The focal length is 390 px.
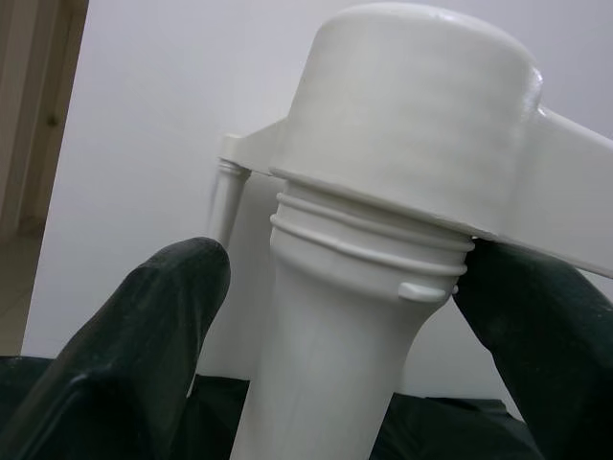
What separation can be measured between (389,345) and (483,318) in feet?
0.077

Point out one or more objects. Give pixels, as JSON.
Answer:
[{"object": "screw thread", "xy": [374, 235]}]

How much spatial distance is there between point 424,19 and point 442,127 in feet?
0.059

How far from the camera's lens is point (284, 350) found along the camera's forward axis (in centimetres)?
8.7

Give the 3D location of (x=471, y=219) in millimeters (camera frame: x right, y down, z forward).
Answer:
(29, -2, 69)

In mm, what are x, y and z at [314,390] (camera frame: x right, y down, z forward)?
(1, 36, 87)

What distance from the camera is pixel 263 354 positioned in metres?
0.095

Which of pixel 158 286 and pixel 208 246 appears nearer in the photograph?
pixel 158 286

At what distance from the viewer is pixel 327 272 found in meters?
0.074

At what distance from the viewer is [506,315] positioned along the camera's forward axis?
0.079 metres

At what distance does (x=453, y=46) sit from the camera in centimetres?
6.5

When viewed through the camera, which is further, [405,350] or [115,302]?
[405,350]

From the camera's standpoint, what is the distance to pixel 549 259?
7.4 centimetres

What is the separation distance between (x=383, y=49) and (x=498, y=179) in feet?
0.103

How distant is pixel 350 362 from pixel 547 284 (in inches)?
1.61

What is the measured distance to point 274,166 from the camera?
8.0cm

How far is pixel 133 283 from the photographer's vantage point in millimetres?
67
